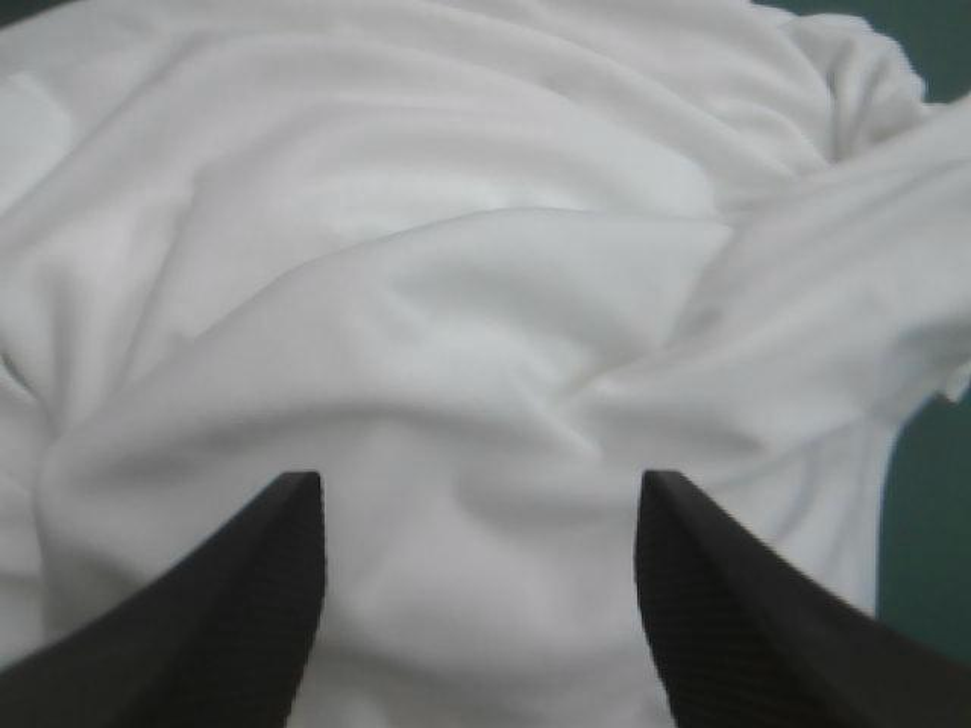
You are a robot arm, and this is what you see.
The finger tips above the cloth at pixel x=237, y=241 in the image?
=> No
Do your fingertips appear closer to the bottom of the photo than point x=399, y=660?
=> No
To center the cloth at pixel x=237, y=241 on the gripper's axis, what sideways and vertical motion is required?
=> Left by 6.5 cm, then up by 2.2 cm
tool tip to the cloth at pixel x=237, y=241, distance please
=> About 11.7 cm
